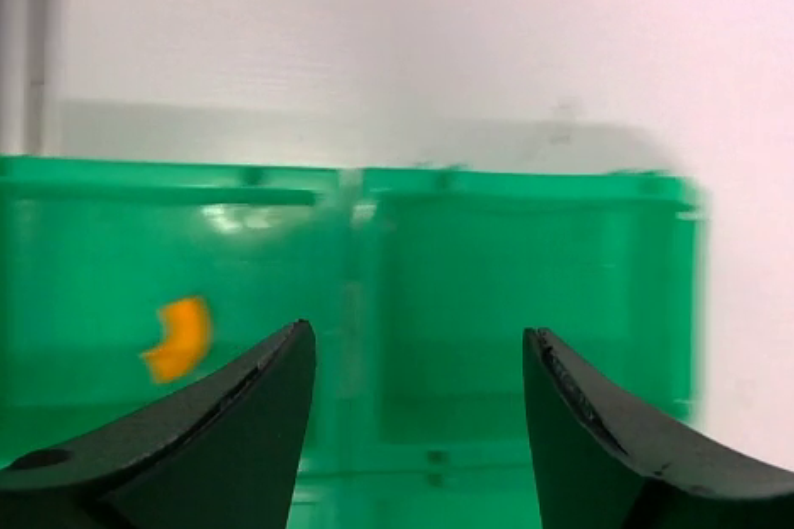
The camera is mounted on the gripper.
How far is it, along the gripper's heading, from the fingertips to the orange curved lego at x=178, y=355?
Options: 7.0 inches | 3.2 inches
3.2 inches

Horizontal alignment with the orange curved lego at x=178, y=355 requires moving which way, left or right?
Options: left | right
left

